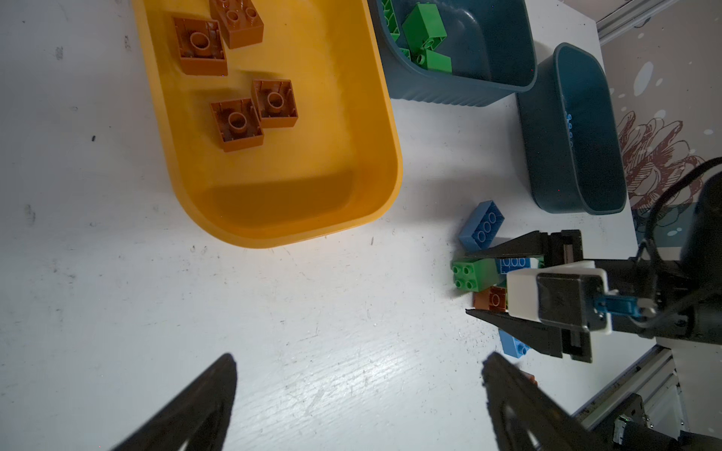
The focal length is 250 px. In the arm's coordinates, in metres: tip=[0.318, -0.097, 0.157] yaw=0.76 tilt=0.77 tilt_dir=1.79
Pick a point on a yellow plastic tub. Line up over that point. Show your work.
Yellow plastic tub: at (304, 186)
Spot straight below the gripper: (283, 310)
Gap right in the image ≈ 0.014 m
Gap up in the image ≈ 0.104 m
Image right, in the arm's axes = (cos(yaw), sin(yaw)) = (cos(0.76), sin(0.76)) = (0.725, 0.689)
Image up, in the arm's axes = (-sin(yaw), cos(yaw)) = (-0.689, 0.725)
Move = gap right × image right + gap up × image up = 0.014 × (0.725, 0.689) + 0.104 × (-0.689, 0.725) = (-0.062, 0.085) m
Target = tip + move = (0.318, -0.097) + (-0.062, 0.085) = (0.256, -0.012) m
Length of the move = √((-0.062)² + 0.085²) = 0.105 m
Lined up before the move (within 0.02 m)? 0.105 ≥ 0.02, so no
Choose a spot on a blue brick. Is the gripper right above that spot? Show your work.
Blue brick: at (477, 233)
Spot straight below the gripper: (283, 310)
Gap right in the image ≈ 0.223 m
Gap up in the image ≈ 0.071 m
Image right, in the arm's axes = (cos(yaw), sin(yaw)) = (cos(0.76), sin(0.76)) = (0.725, 0.689)
Image up, in the arm's axes = (-sin(yaw), cos(yaw)) = (-0.689, 0.725)
Move = gap right × image right + gap up × image up = 0.223 × (0.725, 0.689) + 0.071 × (-0.689, 0.725) = (0.113, 0.205) m
Target = tip + move = (0.318, -0.097) + (0.113, 0.205) = (0.431, 0.108) m
Length of the move = √(0.113² + 0.205²) = 0.234 m
Lined up (within 0.02 m)? 0.234 ≥ 0.02, so no
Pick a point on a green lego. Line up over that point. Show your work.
Green lego: at (475, 274)
Spot straight below the gripper: (283, 310)
Gap right in the image ≈ 0.204 m
Gap up in the image ≈ 0.025 m
Image right, in the arm's axes = (cos(yaw), sin(yaw)) = (cos(0.76), sin(0.76)) = (0.725, 0.689)
Image up, in the arm's axes = (-sin(yaw), cos(yaw)) = (-0.689, 0.725)
Move = gap right × image right + gap up × image up = 0.204 × (0.725, 0.689) + 0.025 × (-0.689, 0.725) = (0.131, 0.159) m
Target = tip + move = (0.318, -0.097) + (0.131, 0.159) = (0.449, 0.062) m
Length of the move = √(0.131² + 0.159²) = 0.206 m
Lined up before the move (within 0.02 m)? 0.206 ≥ 0.02, so no
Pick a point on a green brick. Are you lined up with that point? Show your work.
Green brick: at (434, 61)
Spot straight below the gripper: (283, 310)
Gap right in the image ≈ 0.151 m
Gap up in the image ≈ 0.251 m
Image right, in the arm's axes = (cos(yaw), sin(yaw)) = (cos(0.76), sin(0.76)) = (0.725, 0.689)
Image up, in the arm's axes = (-sin(yaw), cos(yaw)) = (-0.689, 0.725)
Move = gap right × image right + gap up × image up = 0.151 × (0.725, 0.689) + 0.251 × (-0.689, 0.725) = (-0.063, 0.286) m
Target = tip + move = (0.318, -0.097) + (-0.063, 0.286) = (0.255, 0.189) m
Length of the move = √((-0.063)² + 0.286²) = 0.293 m
Lined up (within 0.02 m)? 0.293 ≥ 0.02, so no
